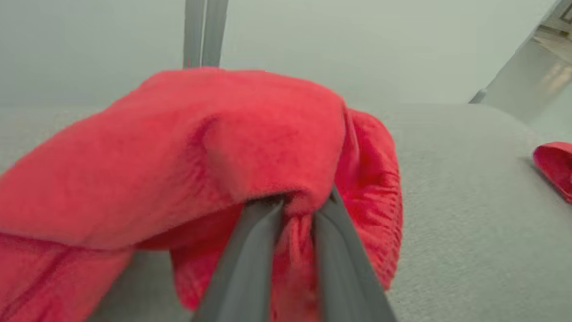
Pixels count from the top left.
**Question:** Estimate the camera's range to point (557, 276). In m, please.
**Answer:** 0.306m

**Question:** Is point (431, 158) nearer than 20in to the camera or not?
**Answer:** yes

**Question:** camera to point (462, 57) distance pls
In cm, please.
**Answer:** 86.0cm

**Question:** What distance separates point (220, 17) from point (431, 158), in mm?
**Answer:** 445mm

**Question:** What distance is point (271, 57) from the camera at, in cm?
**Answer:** 64.9cm

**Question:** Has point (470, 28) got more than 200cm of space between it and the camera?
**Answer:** no

